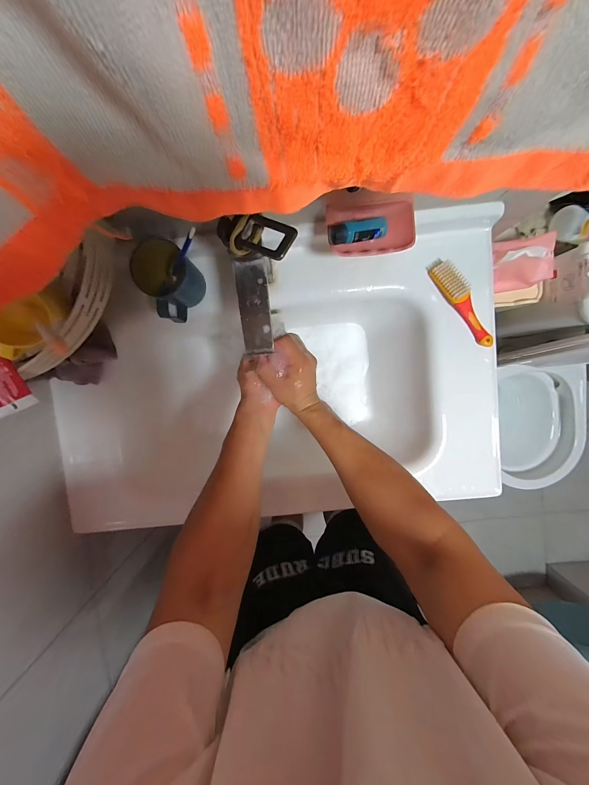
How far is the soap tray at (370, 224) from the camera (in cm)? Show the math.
Opposite edges: (326, 227), (415, 227)
Physical size parallel to the image plane: about 13.0 cm
Size in the image = 415 - 326 = 89 px
Focal length: about 270 px
Depth = focal length * physical size / size in the image = 270 * 13.0 / 89 = 39.4 cm
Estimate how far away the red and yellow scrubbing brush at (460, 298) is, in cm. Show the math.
Opposite edges: (434, 261), (492, 345)
Physical size parallel to the image plane: about 17.8 cm
Size in the image = sqrt((492 - 434)^2 + (345 - 261)^2) = 102 px
Depth = focal length * physical size / size in the image = 270 * 17.8 / 102 = 47.1 cm
